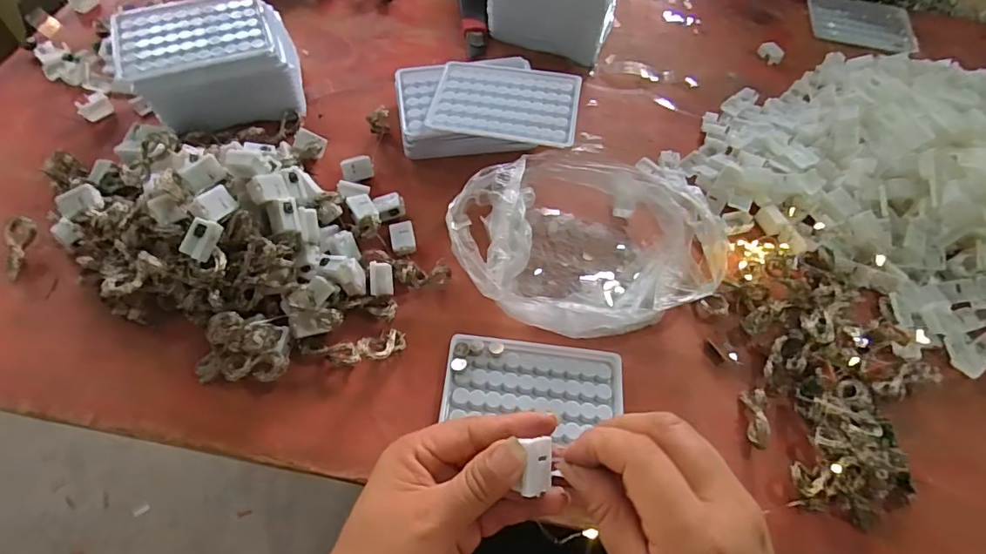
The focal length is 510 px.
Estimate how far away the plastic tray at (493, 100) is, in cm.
46.9
